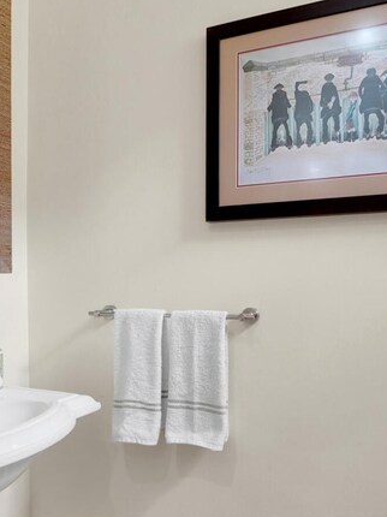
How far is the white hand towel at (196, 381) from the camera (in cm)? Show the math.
Edge pixels: (196, 311), (196, 446)
Real size ~ 35.9 cm
Size in pixels = 446 - 311 = 135 px
Focal length ~ 520 px
Distance from the camera = focal length * real size / size in pixels = 520 * 35.9 / 135 = 138.3 cm
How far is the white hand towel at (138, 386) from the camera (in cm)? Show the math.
Edge pixels: (139, 309), (137, 444)
Real size ~ 37.1 cm
Size in pixels = sqrt((139 - 137)**2 + (444 - 309)**2) = 135 px
Distance from the camera = focal length * real size / size in pixels = 520 * 37.1 / 135 = 142.9 cm
